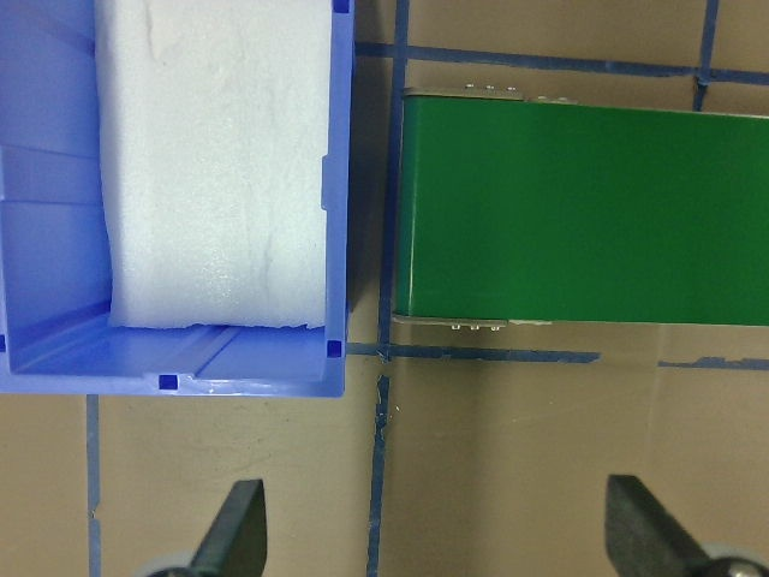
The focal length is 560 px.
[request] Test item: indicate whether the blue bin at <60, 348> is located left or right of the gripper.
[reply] left
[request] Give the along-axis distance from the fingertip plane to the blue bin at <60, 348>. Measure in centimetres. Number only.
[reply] 20.1
